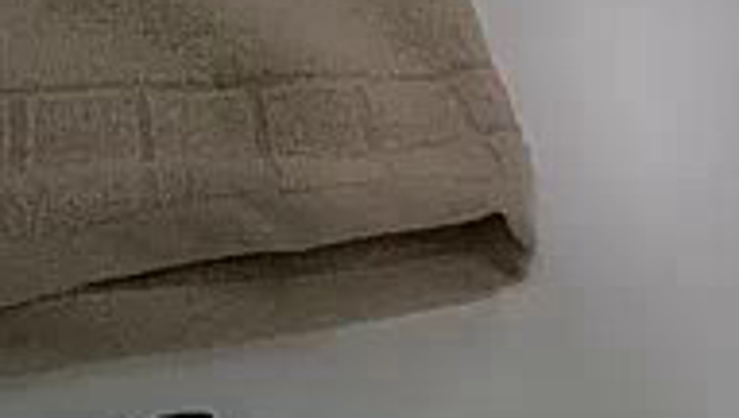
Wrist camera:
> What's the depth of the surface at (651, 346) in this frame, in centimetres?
23.0
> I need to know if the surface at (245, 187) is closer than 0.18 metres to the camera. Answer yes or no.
No.
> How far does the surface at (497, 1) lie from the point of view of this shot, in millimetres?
305
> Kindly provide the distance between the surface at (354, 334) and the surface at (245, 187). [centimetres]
4.8
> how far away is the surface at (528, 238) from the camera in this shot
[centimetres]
24.4
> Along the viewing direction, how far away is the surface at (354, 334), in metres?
0.224
